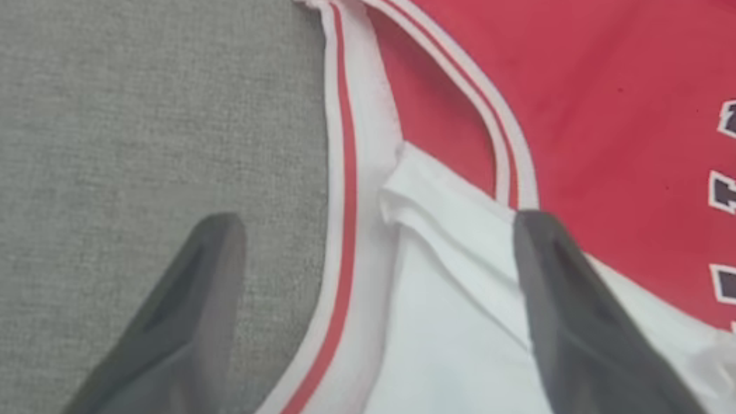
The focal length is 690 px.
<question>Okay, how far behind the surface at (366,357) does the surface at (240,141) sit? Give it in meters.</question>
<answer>Roughly 0.035 m.</answer>
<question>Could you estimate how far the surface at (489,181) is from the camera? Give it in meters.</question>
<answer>It's 0.198 m away.</answer>
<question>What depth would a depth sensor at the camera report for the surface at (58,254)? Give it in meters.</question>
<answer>The surface at (58,254) sits about 0.167 m away.</answer>
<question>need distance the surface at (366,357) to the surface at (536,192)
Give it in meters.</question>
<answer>Best guess: 0.077 m.</answer>
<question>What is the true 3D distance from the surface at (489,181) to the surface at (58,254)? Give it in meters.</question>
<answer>Close to 0.116 m.</answer>
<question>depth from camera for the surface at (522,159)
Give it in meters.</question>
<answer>It's about 0.200 m away.</answer>
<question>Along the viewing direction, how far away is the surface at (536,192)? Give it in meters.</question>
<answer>Its depth is about 0.202 m.</answer>
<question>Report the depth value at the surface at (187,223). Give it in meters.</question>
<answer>The surface at (187,223) sits about 0.177 m away.</answer>
